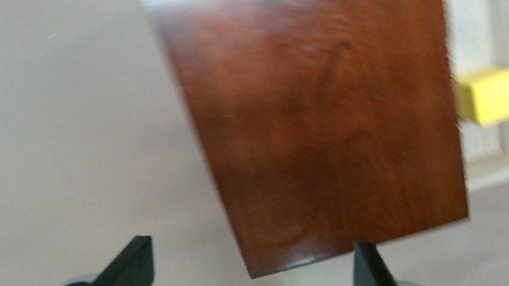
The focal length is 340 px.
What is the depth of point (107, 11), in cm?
48.7
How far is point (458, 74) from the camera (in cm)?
41.7
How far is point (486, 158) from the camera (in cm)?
44.4
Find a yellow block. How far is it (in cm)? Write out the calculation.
Position in the image: (487, 94)
Endpoints: (486, 69), (490, 124)
Size in pixels = sqrt((490 - 486)^2 + (124 - 69)^2) = 55 px
Actual size ≈ 6.6 cm
Depth = focal length * actual size / size in pixels = 340 * 6.6 / 55 = 40.8 cm
